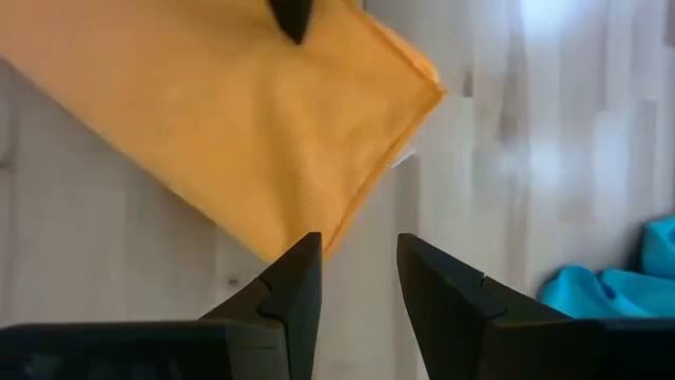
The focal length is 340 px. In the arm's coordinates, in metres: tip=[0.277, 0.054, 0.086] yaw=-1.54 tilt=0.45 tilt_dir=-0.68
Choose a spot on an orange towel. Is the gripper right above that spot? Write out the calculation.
Orange towel: pixel (268, 122)
Going straight down, the gripper lands at: (303, 217)
Offset right in the image ≈ -0.021 m
Offset up in the image ≈ 0.053 m
Image right, in the arm's axes = (cos(yaw), sin(yaw)) = (cos(-1.54), sin(-1.54)) = (0.031, -1.000)
Image up, in the arm's axes = (-sin(yaw), cos(yaw)) = (1.000, 0.031)
Move = offset right × image right + offset up × image up = -0.021 × (0.031, -1.000) + 0.053 × (1.000, 0.031) = (0.052, 0.023) m
Goal = tip + move = (0.277, 0.054) + (0.052, 0.023) = (0.329, 0.077) m
Length of the move = √(0.052² + 0.023²) = 0.057 m
Lined up (within 0.02 m)? 0.057 ≥ 0.02, so no
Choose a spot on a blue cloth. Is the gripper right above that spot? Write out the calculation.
Blue cloth: pixel (615, 293)
Going straight down, the gripper lands at: (303, 217)
Offset right in the image ≈ 0.246 m
Offset up in the image ≈ -0.066 m
Image right, in the arm's axes = (cos(yaw), sin(yaw)) = (cos(-1.54), sin(-1.54)) = (0.031, -1.000)
Image up, in the arm's axes = (-sin(yaw), cos(yaw)) = (1.000, 0.031)
Move = offset right × image right + offset up × image up = 0.246 × (0.031, -1.000) + (-0.066) × (1.000, 0.031) = (-0.058, -0.248) m
Goal = tip + move = (0.277, 0.054) + (-0.058, -0.248) = (0.219, -0.194) m
Length of the move = √((-0.058)² + (-0.248)²) = 0.255 m
Lined up (within 0.02 m)? 0.255 ≥ 0.02, so no
